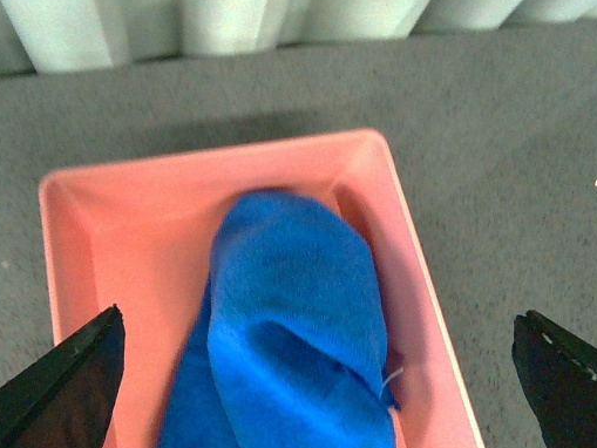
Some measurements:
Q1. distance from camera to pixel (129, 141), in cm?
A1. It's about 41.3 centimetres away.

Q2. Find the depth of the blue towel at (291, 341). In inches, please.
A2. 11.5 inches.

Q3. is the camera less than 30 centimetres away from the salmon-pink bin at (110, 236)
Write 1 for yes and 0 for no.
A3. 0

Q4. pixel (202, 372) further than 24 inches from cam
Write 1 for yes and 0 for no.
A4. 0

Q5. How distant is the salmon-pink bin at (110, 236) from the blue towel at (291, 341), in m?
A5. 0.189 metres or so.

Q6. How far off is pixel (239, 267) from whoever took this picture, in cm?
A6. 29.5 centimetres, roughly.

